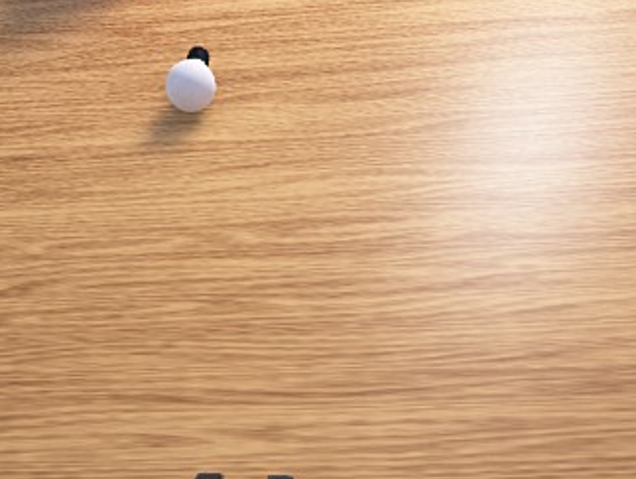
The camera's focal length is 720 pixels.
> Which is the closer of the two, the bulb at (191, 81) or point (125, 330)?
point (125, 330)
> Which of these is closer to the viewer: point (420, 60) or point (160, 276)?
point (160, 276)
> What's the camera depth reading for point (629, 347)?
268 millimetres
